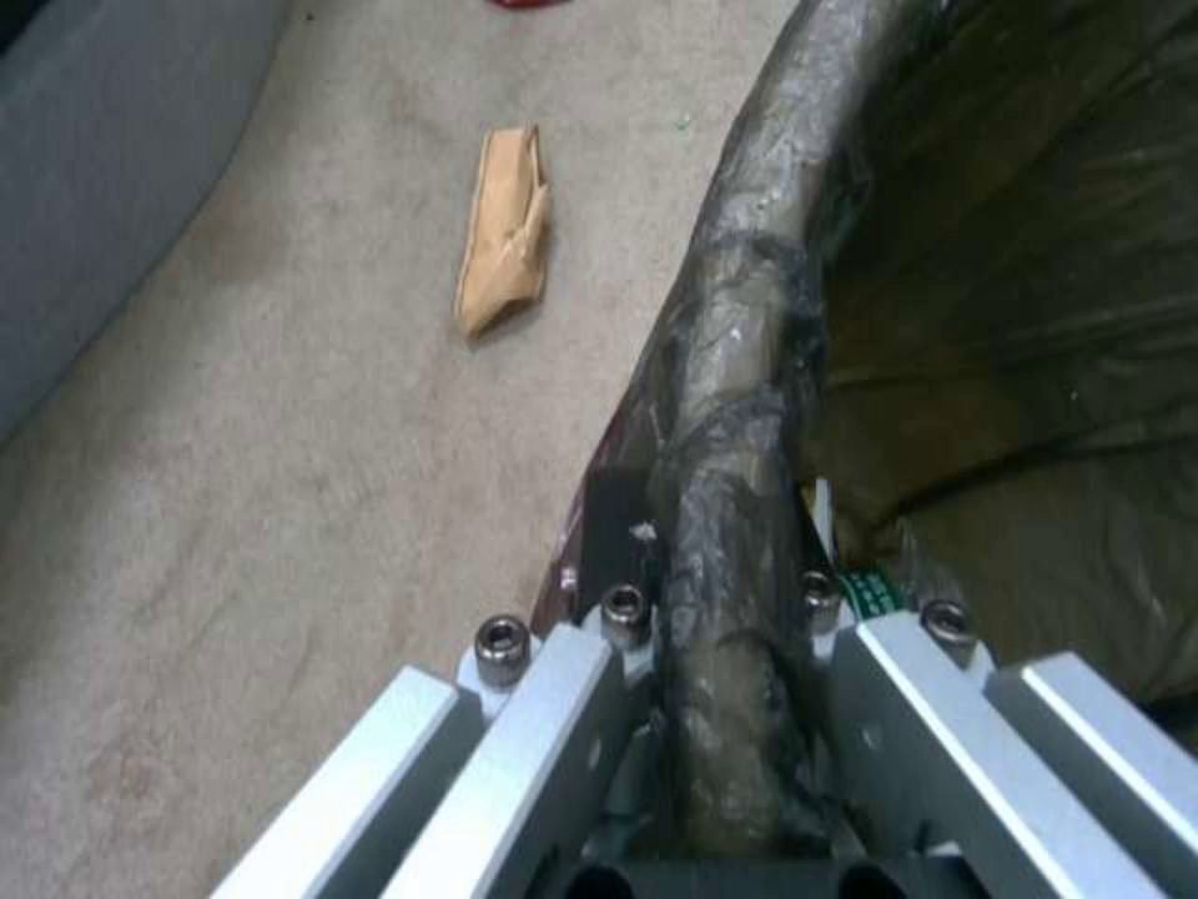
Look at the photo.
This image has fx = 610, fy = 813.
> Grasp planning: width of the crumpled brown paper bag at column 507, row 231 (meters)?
0.076 m or so.
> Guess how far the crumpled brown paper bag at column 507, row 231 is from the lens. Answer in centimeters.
The camera is 57.8 cm from the crumpled brown paper bag at column 507, row 231.
